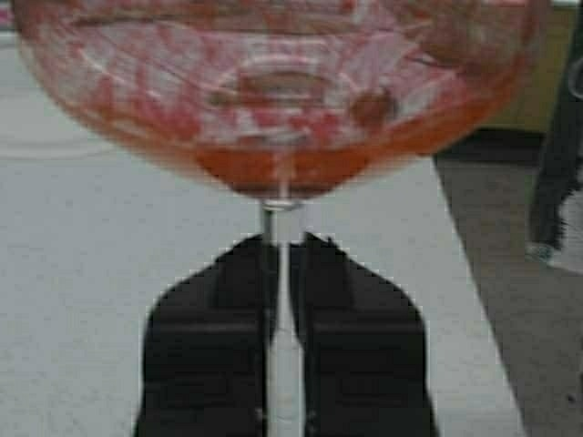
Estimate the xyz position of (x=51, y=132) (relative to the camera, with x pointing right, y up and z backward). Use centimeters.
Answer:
(-26.1, 11.2, -65.0)

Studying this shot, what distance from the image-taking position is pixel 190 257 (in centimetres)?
44.5

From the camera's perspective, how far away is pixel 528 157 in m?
3.22

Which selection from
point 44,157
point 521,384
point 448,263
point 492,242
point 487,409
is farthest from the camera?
point 492,242

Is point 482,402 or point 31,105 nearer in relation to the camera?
point 482,402

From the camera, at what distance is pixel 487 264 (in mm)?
2196

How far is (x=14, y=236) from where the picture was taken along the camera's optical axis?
1.517ft

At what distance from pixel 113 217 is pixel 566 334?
1.68 meters

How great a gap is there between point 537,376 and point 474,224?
3.064ft

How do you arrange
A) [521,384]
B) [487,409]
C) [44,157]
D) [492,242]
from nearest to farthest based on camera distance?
1. [487,409]
2. [44,157]
3. [521,384]
4. [492,242]

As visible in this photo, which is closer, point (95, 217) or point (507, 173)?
point (95, 217)

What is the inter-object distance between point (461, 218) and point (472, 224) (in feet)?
0.16

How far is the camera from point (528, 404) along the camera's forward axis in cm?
155.7

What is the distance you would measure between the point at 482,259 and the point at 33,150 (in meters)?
1.88

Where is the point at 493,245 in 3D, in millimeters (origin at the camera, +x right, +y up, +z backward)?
(755, -31, -2326)

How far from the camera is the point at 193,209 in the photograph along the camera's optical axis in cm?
51.3

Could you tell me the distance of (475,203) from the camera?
8.751ft

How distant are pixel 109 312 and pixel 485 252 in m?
2.06

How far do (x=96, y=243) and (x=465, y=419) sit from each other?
0.958ft

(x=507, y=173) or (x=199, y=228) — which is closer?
(x=199, y=228)

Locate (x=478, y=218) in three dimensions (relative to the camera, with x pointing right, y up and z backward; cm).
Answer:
(76.2, 8.1, -253.6)

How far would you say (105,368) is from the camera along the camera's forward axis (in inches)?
13.19

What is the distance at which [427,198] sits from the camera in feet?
1.80
